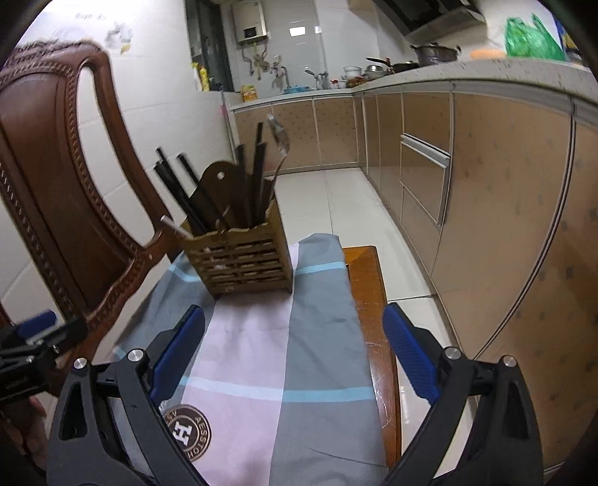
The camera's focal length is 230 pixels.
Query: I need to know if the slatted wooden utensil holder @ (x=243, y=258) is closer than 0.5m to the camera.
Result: yes
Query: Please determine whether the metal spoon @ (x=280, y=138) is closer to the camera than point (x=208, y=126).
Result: yes
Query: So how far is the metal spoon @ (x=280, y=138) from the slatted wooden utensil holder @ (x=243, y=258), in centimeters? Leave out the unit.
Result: 17.2
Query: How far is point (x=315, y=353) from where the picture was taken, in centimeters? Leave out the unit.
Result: 25.2
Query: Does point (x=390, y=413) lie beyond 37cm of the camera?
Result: no
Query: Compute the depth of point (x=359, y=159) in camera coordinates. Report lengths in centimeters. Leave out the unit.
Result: 203.6
